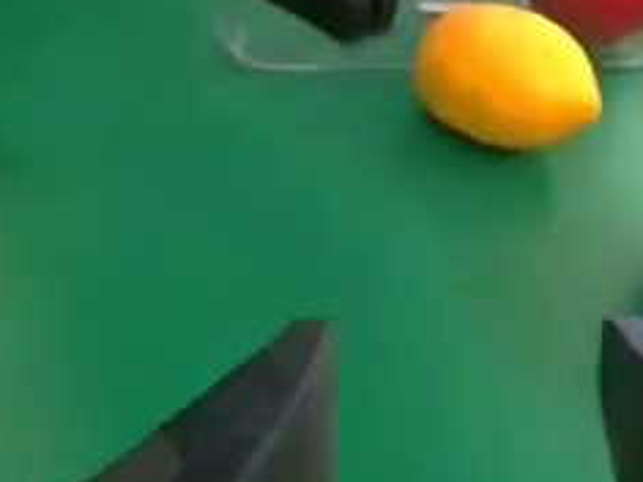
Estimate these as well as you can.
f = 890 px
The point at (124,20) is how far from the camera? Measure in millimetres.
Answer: It's about 416 millimetres away.
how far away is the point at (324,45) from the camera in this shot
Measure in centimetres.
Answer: It's about 40.0 centimetres away.
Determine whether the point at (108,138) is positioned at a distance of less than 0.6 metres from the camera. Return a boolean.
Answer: True
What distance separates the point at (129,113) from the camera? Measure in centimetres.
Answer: Roughly 37.0 centimetres.
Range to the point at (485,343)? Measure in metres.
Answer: I'd estimate 0.305 metres.
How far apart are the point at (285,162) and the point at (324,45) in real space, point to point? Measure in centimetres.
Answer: My estimate is 7.2 centimetres.
